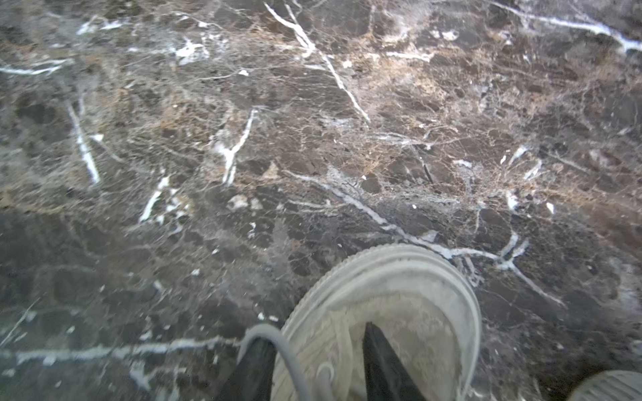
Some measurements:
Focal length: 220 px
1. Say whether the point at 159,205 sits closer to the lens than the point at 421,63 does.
Yes.
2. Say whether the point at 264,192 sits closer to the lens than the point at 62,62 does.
Yes.
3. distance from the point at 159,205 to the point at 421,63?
268 mm.
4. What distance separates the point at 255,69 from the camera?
220 mm.
